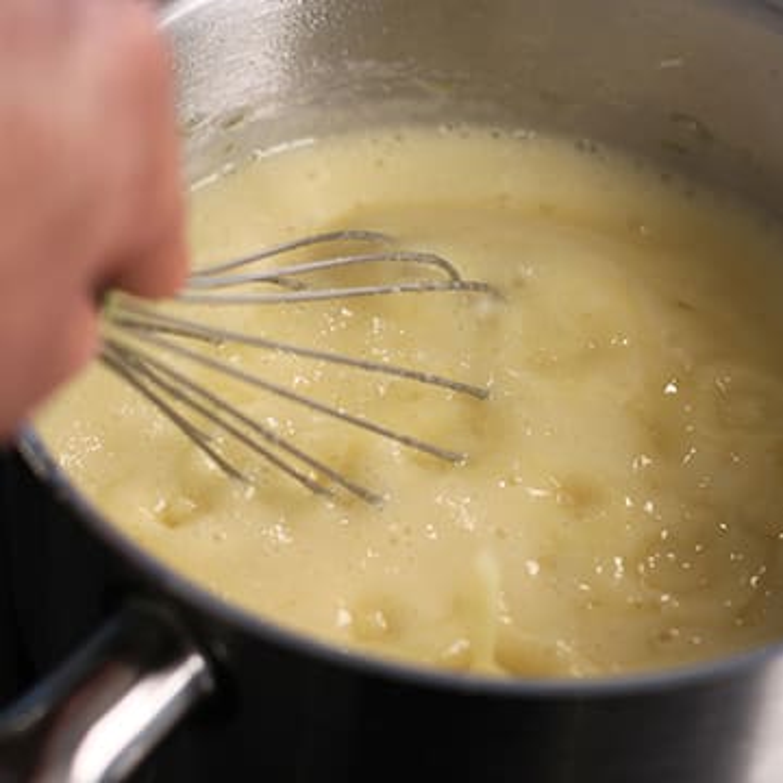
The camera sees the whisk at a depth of 0.585 m.
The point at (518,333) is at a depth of 0.584 m.
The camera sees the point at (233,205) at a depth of 0.618 m.
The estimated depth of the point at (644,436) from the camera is 0.565 m.
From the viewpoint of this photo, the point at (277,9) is 0.594 m away.
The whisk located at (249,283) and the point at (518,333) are 0.063 m apart.
